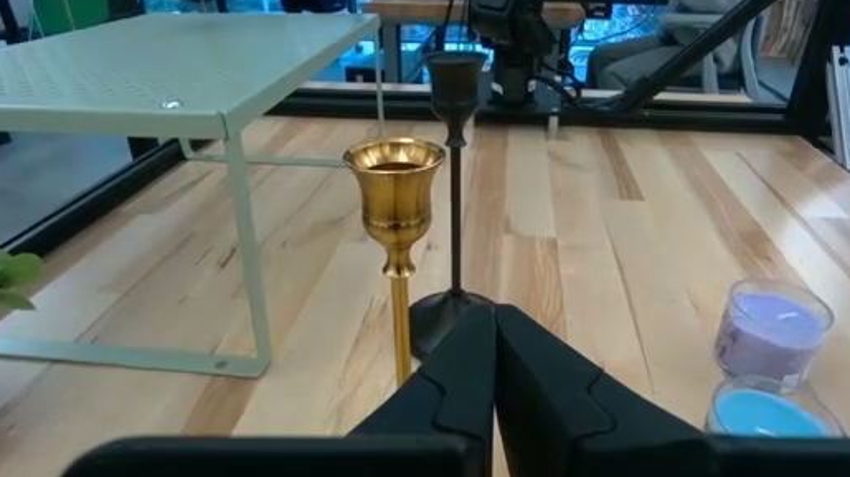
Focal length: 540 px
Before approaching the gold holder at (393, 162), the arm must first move three centimetres to the left and two centimetres up.
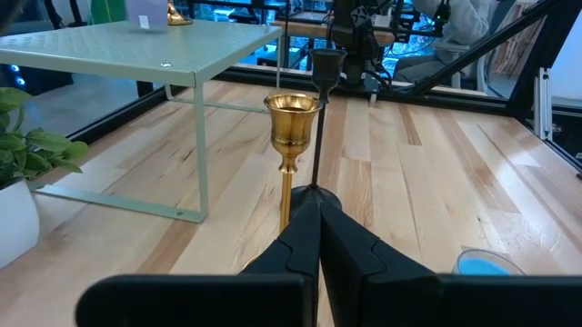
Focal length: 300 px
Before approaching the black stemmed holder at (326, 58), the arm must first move two centimetres to the right and six centimetres up.
